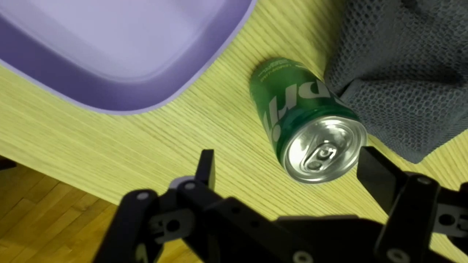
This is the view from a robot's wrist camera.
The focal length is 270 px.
How wide does the green Sprite can at x=314, y=128 measure? Answer: 56 mm or so.
